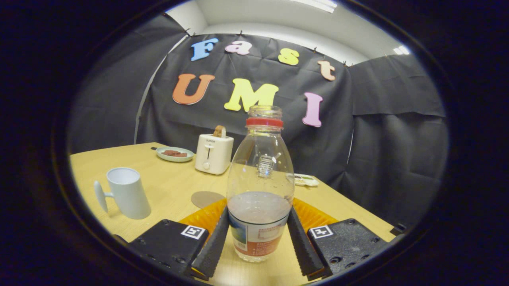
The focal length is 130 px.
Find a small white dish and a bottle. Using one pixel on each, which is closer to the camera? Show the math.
Small white dish: at (175, 159), depth ≈ 50.3 cm
Bottle: at (260, 176), depth ≈ 9.6 cm
Compare the depths: 9.6 < 50.3
Closer to the camera: bottle
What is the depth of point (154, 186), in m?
0.273
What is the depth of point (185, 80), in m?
0.782
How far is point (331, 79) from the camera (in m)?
0.894
